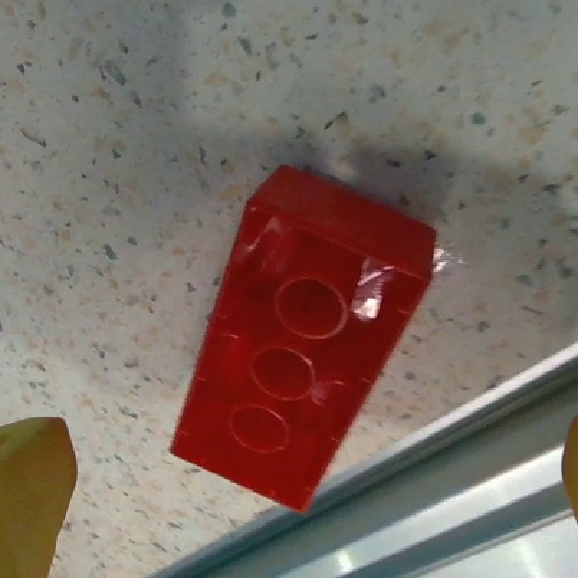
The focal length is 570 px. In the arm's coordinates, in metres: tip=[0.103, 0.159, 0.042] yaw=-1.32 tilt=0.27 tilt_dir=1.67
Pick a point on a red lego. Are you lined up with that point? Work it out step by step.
Red lego: pixel (328, 275)
Spot straight below the gripper: (333, 406)
Error right in the image ≈ 0.000 m
Error up in the image ≈ 0.027 m
Image right, in the arm's axes = (cos(yaw), sin(yaw)) = (cos(-1.32), sin(-1.32)) = (0.248, -0.969)
Image up, in the arm's axes = (-sin(yaw), cos(yaw)) = (0.969, 0.248)
Move = error right * image right + error up * image up = 0.000 * (0.248, -0.969) + 0.027 * (0.969, 0.248) = (0.026, 0.007) m
Target = tip + move = (0.103, 0.159) + (0.026, 0.007) = (0.129, 0.166) m
Distance to move = sqrt(0.026^2 + 0.007^2) = 0.027 m
Lined up (within 0.02 m)? 0.027 >= 0.02, so no
